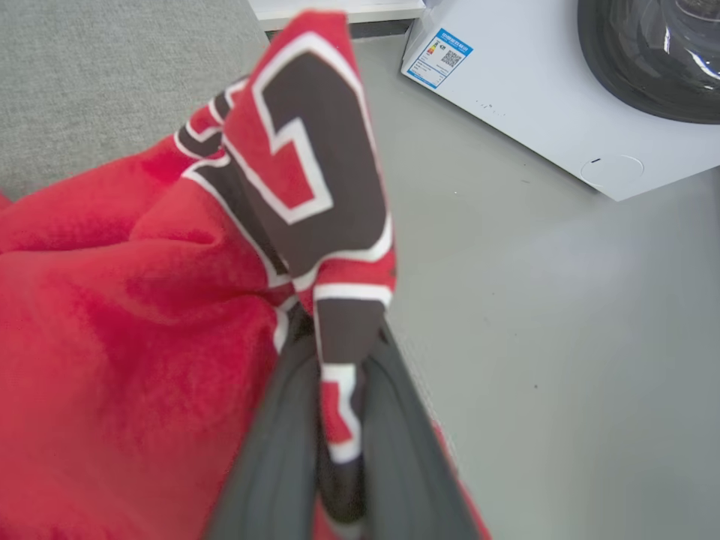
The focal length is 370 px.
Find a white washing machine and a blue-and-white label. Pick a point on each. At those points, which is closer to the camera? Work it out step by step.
White washing machine: pixel (645, 88), depth ≈ 53.1 cm
Blue-and-white label: pixel (445, 53), depth ≈ 65.1 cm
Depths: 53.1 < 65.1
Closer to the camera: white washing machine
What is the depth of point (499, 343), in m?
0.635
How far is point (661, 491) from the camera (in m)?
0.642
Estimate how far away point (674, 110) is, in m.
0.541
